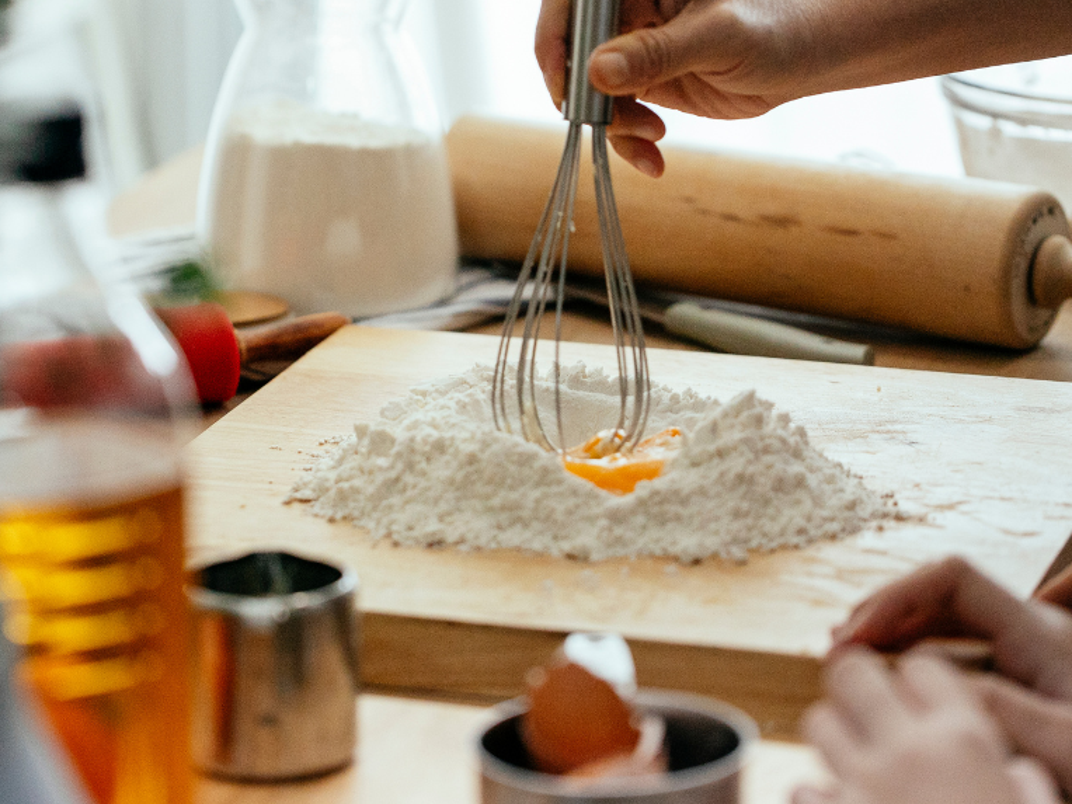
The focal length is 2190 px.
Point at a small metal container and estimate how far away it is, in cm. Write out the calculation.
Pixel: (275, 667)
Endpoints: (272, 779), (278, 552)
Span in the image = √((278 − 272)² + (779 − 552)²) = 227 px
True span ≈ 7.1 cm
Distance = focal length × true span ÷ span in the image = 2190 × 7.1 ÷ 227 = 68.5 cm
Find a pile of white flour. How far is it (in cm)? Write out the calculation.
Pixel: (567, 511)
Endpoints: (310, 469), (891, 498)
Span in the image = √((891 − 310)² + (498 − 469)²) = 582 px
True span ≈ 23.0 cm
Distance = focal length × true span ÷ span in the image = 2190 × 23.0 ÷ 582 = 86.5 cm
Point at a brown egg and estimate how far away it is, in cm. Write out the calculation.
Pixel: (575, 719)
Endpoints: (528, 695), (636, 747)
Span in the image = √((636 − 528)² + (747 − 695)²) = 120 px
True span ≈ 3.4 cm
Distance = focal length × true span ÷ span in the image = 2190 × 3.4 ÷ 120 = 62.0 cm
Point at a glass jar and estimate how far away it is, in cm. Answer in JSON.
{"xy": [327, 141], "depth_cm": 115.7}
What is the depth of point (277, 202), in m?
1.161
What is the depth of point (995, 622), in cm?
71.7
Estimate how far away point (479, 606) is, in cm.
80.0
